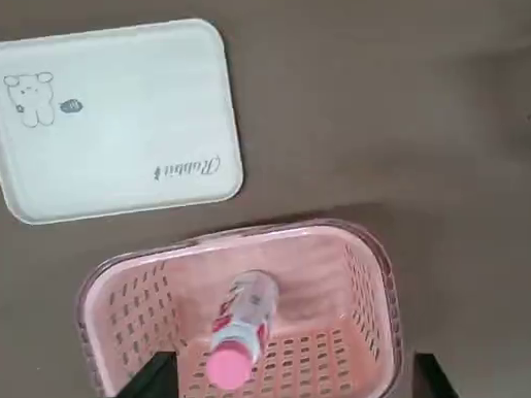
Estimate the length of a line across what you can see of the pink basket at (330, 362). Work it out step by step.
Actual size ≈ 29.9 cm
Edges: (86, 356), (396, 303)
Size in the image = √((396 − 86)² + (356 − 303)²) = 314 px
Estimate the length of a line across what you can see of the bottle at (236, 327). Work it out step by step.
Actual size ≈ 5.6 cm
Edges: (215, 319), (268, 340)
Size in the image = √((268 − 215)² + (340 − 319)²) = 57 px
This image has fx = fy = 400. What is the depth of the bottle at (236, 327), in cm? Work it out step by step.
Depth = focal length × actual size / size in the image = 400 × 5.6 / 57 = 39.3 cm
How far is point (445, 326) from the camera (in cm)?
56.9
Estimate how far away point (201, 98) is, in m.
0.497
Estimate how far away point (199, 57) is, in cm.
48.8
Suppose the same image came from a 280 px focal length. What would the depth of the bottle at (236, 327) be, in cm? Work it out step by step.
Depth = focal length × actual size / size in the image = 280 × 5.6 / 57 = 27.5 cm
